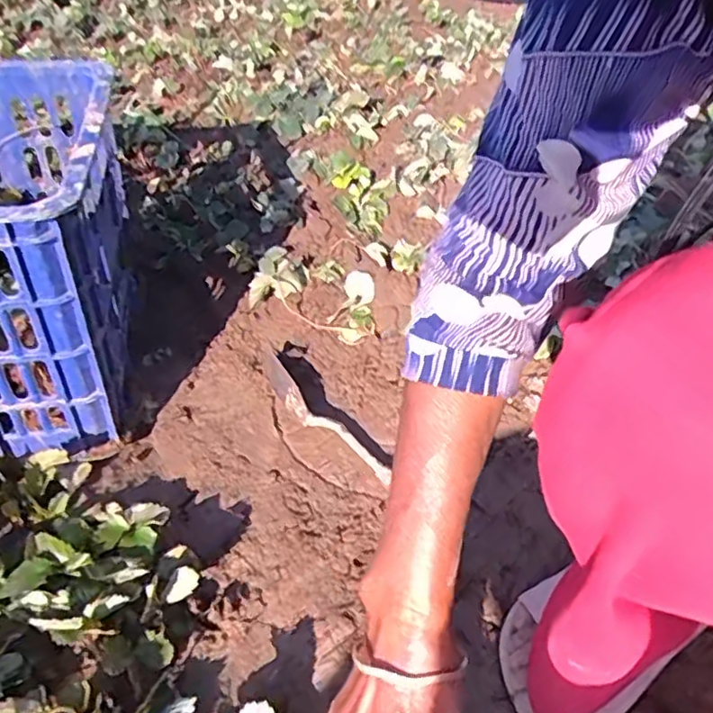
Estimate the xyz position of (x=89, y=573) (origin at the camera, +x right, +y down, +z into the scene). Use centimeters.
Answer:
(-20.8, 17.0, 49.9)

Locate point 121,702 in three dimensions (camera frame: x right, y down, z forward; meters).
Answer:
(-0.159, 0.234, 0.433)

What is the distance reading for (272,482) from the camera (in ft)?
2.02

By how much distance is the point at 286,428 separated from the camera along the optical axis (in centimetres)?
66.2

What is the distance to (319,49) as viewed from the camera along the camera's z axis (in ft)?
4.42

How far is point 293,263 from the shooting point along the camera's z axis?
2.664 feet

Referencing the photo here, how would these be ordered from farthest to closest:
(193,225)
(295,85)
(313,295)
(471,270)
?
(295,85), (193,225), (313,295), (471,270)

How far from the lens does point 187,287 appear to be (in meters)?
0.80

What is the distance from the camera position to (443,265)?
14.65 inches

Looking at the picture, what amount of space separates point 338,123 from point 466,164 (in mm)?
240

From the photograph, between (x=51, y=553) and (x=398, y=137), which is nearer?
(x=51, y=553)

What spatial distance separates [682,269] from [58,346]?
0.48 m

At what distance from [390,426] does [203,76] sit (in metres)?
0.85

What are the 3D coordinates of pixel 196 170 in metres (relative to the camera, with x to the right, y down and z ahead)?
(-0.244, -0.284, 0.978)

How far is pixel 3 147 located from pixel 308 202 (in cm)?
38.2

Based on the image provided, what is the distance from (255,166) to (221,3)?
2.817ft

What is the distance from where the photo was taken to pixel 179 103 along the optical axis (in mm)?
1101

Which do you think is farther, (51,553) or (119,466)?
(119,466)

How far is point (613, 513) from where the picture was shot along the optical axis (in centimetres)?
18.5

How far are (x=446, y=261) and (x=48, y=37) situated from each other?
4.258 ft

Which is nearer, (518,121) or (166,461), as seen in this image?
(518,121)

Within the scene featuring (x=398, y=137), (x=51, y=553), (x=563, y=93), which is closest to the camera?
(x=563, y=93)

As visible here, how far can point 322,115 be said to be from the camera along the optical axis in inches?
42.19
